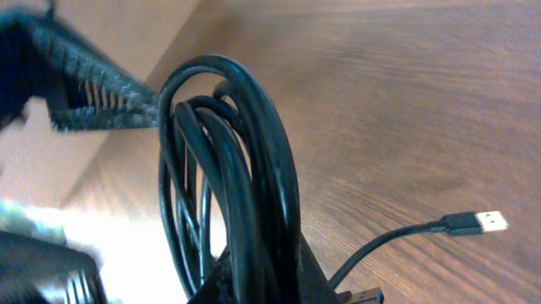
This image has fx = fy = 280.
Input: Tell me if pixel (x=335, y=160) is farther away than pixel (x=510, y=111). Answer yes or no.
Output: yes
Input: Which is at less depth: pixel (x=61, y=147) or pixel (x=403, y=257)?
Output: pixel (x=403, y=257)
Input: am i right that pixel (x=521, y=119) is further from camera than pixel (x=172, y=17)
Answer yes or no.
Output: no
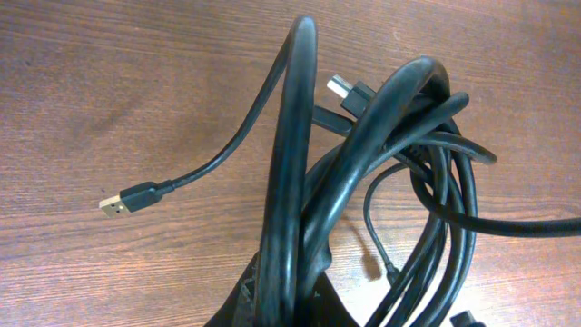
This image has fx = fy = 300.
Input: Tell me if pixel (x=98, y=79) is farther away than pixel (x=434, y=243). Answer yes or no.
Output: yes
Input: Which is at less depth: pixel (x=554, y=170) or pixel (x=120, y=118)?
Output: pixel (x=120, y=118)
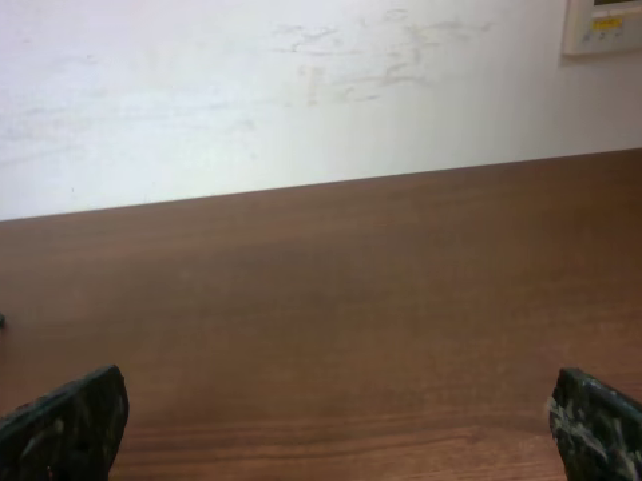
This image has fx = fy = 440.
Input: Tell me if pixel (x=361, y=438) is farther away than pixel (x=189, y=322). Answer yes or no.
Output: no
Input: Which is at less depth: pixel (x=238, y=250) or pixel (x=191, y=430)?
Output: pixel (x=191, y=430)
